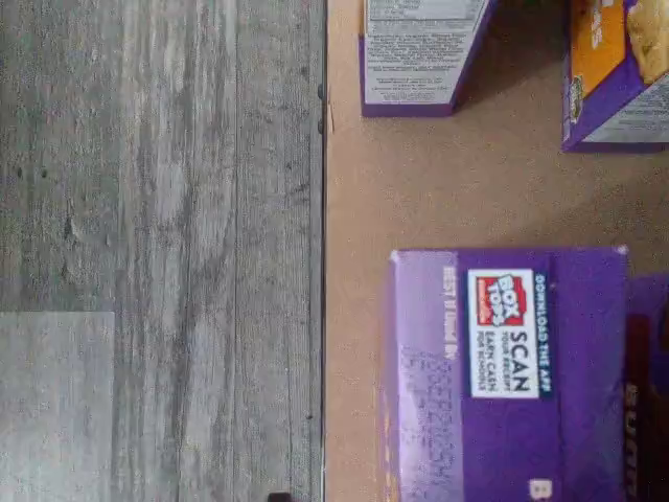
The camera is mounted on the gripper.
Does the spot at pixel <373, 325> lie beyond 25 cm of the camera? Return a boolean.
True
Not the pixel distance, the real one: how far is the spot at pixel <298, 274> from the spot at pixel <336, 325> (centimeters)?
That's roughly 8.0 cm.
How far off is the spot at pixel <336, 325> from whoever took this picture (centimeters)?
I'd say 32.6 cm.
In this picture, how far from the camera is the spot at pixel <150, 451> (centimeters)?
Looks like 39.1 cm.
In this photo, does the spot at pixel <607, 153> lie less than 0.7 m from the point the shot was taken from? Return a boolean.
True
